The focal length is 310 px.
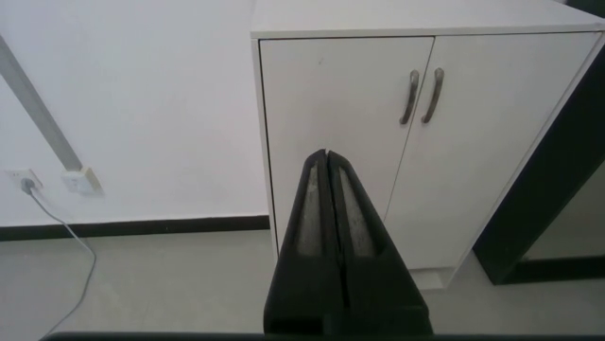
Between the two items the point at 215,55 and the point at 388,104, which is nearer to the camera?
the point at 388,104

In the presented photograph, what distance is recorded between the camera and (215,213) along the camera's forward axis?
1.08 metres

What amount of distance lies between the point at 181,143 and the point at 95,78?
0.25 metres

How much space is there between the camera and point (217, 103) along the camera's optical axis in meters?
0.80

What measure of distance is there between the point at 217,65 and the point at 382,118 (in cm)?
42.8

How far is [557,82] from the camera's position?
50.3 centimetres

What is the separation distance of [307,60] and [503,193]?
531 mm

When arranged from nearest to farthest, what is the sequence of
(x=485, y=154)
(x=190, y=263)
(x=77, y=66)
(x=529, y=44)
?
(x=529, y=44)
(x=485, y=154)
(x=77, y=66)
(x=190, y=263)

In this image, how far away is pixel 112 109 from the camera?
31.27 inches

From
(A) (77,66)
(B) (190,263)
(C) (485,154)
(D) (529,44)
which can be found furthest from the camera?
(B) (190,263)

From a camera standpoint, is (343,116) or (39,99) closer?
(343,116)

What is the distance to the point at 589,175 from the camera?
25.65 inches

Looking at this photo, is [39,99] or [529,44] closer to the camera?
[529,44]

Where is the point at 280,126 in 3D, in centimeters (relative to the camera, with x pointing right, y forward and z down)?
(-3.3, 50.8, -7.7)

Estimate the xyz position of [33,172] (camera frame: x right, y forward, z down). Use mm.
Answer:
(-790, 915, -2)

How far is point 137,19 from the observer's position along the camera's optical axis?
0.66 m

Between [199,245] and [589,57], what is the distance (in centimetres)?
109.1

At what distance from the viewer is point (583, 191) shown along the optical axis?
2.374ft

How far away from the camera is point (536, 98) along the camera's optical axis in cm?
51.9

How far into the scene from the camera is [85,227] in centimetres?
107.1

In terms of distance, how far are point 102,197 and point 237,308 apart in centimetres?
55.6

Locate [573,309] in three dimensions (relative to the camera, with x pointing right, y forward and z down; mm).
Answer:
(842, 953, 418)

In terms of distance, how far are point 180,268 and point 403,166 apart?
0.80 metres
